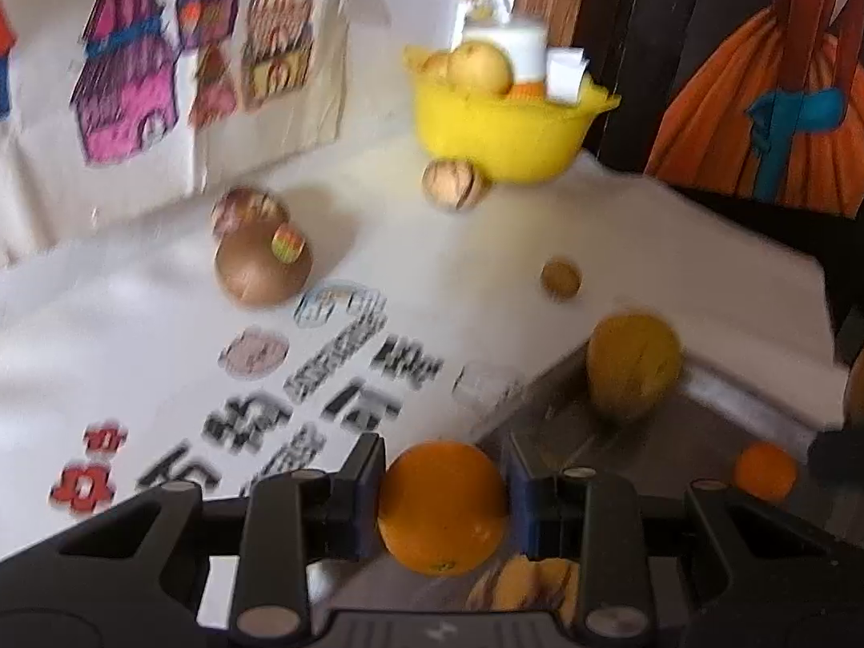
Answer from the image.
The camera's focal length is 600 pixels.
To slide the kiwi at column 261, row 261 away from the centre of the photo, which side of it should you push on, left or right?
right
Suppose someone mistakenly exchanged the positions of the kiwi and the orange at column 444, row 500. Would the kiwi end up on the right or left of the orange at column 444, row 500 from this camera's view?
right
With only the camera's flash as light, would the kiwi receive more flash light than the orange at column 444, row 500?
no
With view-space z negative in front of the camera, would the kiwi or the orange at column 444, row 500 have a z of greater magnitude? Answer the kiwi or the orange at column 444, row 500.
the kiwi
